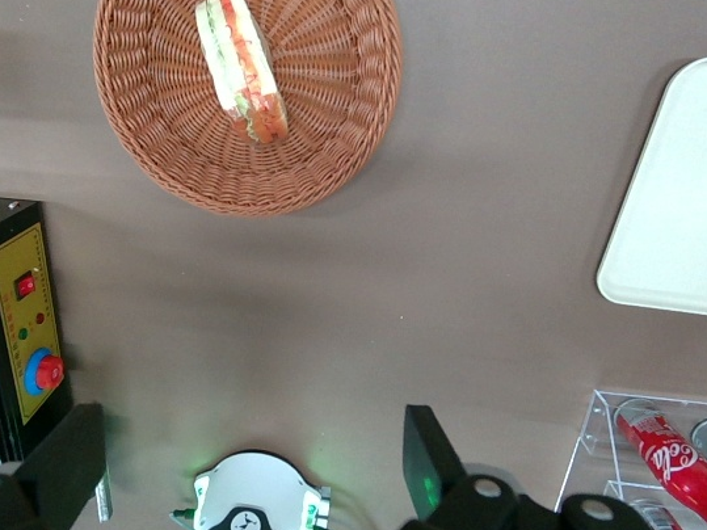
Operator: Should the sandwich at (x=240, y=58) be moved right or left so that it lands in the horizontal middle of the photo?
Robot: right
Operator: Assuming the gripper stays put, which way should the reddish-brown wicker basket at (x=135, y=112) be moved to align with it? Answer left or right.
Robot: right
